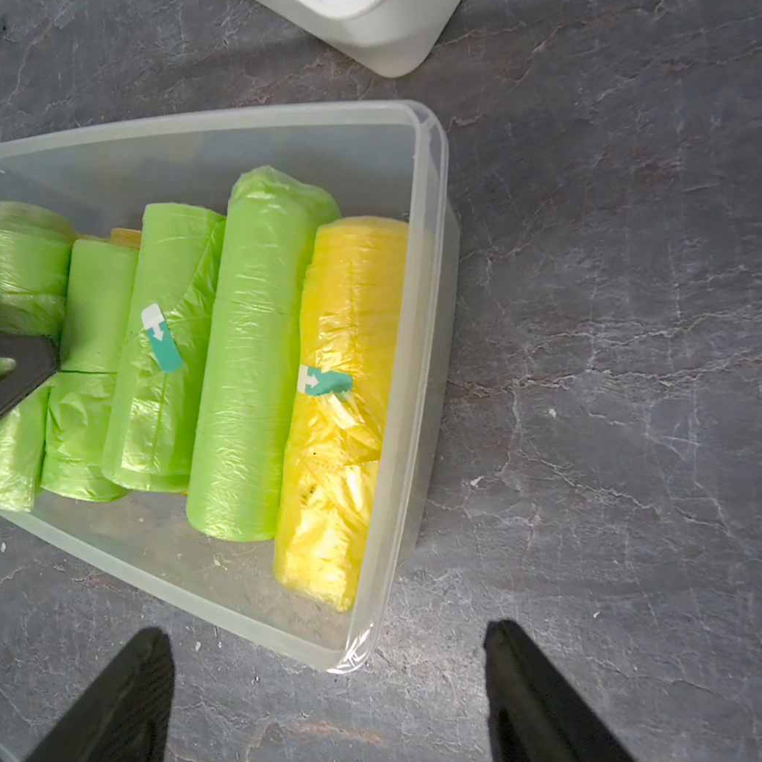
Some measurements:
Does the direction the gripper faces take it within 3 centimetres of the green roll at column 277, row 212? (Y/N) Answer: N
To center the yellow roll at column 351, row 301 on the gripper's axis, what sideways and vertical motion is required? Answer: 0.9 centimetres right, 3.2 centimetres up
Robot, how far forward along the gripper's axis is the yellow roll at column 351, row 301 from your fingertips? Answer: approx. 11.3 centimetres
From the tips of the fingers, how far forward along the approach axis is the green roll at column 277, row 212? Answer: approx. 14.2 centimetres
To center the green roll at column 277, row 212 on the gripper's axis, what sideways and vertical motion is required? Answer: 2.0 centimetres left, 5.7 centimetres up
